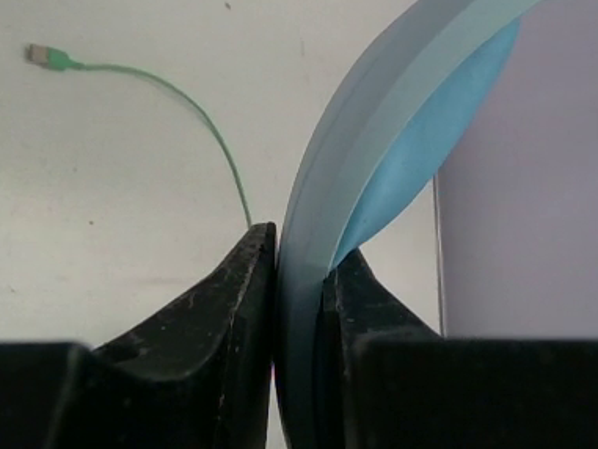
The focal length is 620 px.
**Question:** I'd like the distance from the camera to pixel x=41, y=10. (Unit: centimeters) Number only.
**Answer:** 46.2

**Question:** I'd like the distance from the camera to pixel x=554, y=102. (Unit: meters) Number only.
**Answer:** 0.835

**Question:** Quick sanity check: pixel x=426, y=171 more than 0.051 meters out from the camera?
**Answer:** yep

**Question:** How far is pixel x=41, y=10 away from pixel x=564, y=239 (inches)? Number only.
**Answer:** 26.9

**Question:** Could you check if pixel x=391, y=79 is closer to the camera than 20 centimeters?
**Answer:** yep

